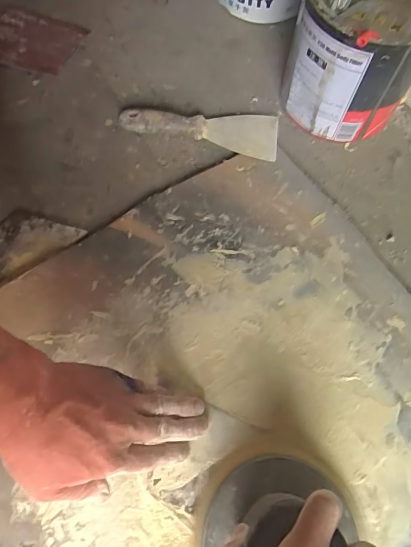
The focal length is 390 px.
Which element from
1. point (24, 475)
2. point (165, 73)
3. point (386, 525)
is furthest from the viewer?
point (165, 73)

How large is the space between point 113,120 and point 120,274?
207 millimetres

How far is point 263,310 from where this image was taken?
0.415 metres

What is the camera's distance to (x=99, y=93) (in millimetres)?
511

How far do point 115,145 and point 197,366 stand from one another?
28.8cm

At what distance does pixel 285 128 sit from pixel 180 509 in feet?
1.448

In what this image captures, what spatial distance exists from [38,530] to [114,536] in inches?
2.51

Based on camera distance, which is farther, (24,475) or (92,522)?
(92,522)

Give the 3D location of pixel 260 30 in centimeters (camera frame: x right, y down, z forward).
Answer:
(8.1, -36.0, 54.8)

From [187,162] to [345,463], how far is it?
361 mm

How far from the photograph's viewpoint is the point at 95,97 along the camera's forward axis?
508mm

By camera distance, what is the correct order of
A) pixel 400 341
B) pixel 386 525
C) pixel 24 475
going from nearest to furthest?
pixel 24 475 → pixel 386 525 → pixel 400 341

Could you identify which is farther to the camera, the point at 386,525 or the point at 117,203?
the point at 117,203

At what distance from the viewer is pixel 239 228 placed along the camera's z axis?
446 millimetres

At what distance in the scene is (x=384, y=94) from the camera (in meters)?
0.415

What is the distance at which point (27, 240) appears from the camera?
1.465ft

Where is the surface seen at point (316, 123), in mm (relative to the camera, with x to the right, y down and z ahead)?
(138, -188, 472)

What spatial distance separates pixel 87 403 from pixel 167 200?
0.241m

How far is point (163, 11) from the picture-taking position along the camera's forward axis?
59.6 cm

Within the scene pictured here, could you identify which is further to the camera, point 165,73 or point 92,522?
point 165,73

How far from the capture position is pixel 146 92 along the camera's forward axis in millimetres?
531

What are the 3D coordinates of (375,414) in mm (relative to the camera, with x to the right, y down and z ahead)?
(163, 133, 385)

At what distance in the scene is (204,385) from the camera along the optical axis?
1.288 ft
